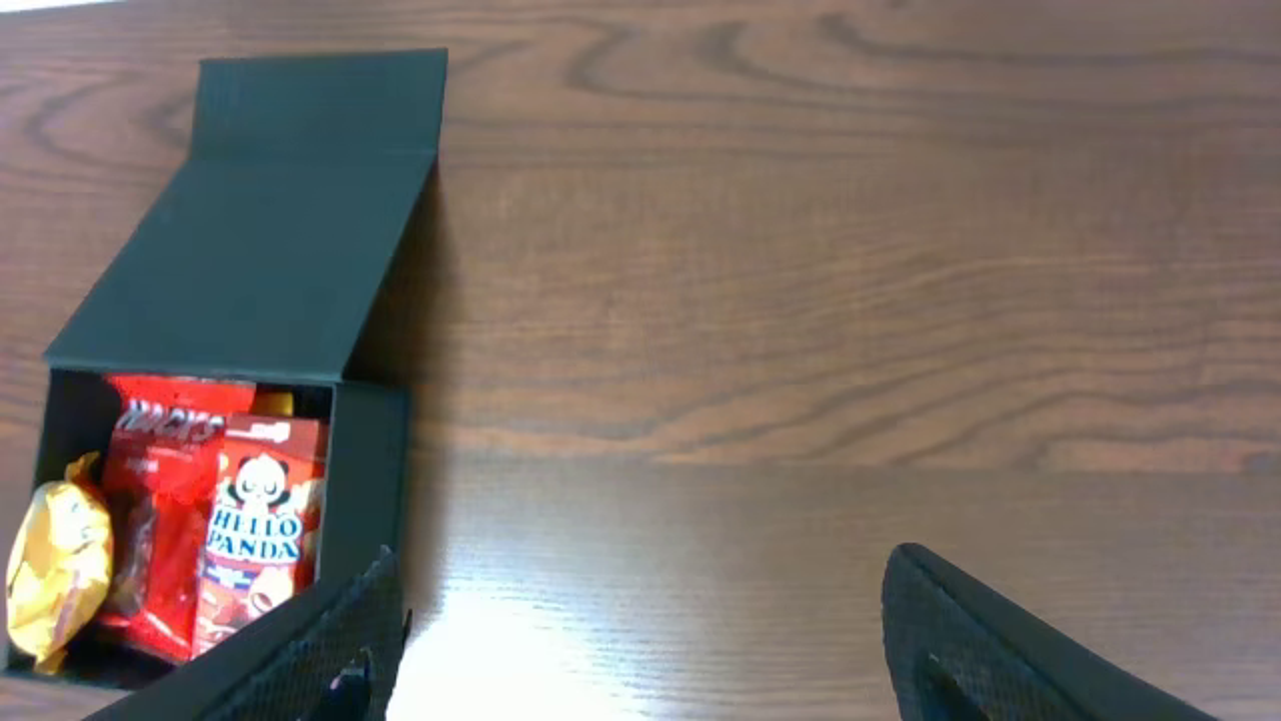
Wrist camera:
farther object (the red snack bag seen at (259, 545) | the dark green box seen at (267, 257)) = The dark green box
